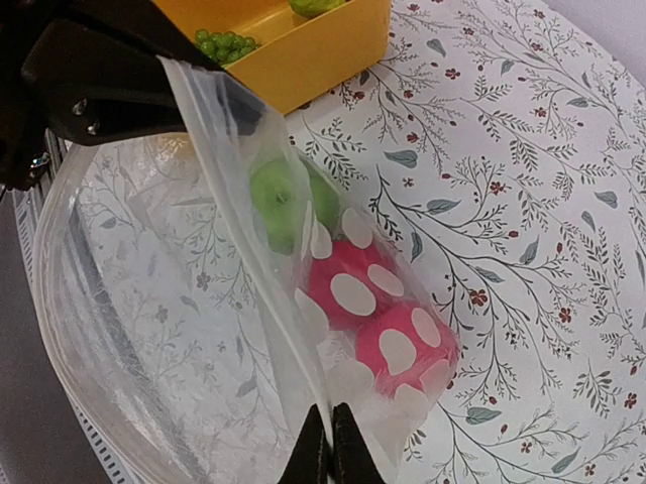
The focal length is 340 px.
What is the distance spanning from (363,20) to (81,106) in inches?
10.51

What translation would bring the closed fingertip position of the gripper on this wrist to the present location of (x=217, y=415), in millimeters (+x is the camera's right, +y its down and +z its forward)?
(-108, 124, 210)

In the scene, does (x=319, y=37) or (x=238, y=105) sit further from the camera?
(x=319, y=37)

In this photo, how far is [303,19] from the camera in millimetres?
388

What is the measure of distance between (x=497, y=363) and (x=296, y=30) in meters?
0.329

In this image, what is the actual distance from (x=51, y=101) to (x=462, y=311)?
1.007ft

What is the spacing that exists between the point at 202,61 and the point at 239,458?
1.112ft

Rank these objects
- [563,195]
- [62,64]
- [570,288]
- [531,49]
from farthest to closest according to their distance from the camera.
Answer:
[531,49] > [563,195] > [570,288] > [62,64]

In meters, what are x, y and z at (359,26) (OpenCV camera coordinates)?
(0.033, -0.198, 0.276)

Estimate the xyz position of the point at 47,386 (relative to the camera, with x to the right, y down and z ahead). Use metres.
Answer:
(-0.389, 0.207, 0.344)

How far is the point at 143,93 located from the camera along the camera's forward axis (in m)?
0.087

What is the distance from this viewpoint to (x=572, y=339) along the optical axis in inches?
9.87

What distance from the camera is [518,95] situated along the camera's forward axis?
315 mm

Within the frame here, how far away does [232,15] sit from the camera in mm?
384

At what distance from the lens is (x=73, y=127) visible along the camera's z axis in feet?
0.329

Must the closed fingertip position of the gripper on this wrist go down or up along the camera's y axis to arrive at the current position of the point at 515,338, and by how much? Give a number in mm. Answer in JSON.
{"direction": "down", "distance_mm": 35}

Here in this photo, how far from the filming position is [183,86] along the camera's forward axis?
8.7 cm

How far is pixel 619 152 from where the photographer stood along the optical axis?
276 mm

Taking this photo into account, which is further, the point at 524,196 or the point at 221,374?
the point at 221,374

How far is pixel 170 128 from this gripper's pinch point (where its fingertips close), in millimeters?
117

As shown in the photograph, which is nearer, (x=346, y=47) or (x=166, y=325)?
(x=346, y=47)

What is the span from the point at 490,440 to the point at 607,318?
0.161 m

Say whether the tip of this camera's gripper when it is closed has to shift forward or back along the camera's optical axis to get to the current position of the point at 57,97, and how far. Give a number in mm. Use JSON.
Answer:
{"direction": "back", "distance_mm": 17}

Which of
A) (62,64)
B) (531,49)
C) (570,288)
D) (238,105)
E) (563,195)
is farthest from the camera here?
(531,49)

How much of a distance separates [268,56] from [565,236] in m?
0.315

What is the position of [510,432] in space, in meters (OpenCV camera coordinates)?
(0.166, 0.172, 0.244)

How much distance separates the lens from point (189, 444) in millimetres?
301
